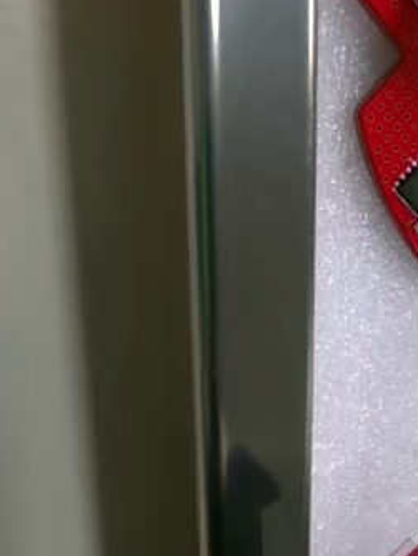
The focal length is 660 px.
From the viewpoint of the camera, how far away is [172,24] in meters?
0.10

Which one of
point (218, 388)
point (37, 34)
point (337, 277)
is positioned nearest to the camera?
point (218, 388)

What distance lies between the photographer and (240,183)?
6.5 cm

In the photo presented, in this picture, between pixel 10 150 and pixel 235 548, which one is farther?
pixel 10 150

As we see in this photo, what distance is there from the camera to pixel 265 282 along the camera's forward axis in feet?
0.22

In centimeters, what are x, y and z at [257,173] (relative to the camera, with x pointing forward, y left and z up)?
(6.5, -0.5, 1.0)

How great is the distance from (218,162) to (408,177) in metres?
0.06

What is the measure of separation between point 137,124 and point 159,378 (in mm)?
37

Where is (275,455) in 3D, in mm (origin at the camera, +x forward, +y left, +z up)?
(69, -7, -19)

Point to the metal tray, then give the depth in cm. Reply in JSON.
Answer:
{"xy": [253, 172], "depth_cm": 6.5}

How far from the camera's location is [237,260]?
0.07m

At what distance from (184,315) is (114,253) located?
1.4 cm

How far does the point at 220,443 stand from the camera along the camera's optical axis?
6.8 cm

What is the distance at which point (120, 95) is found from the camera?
0.10 metres

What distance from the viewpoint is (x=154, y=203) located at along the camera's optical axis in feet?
0.33

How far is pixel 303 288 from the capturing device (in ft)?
0.22

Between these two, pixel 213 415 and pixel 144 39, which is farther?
pixel 144 39
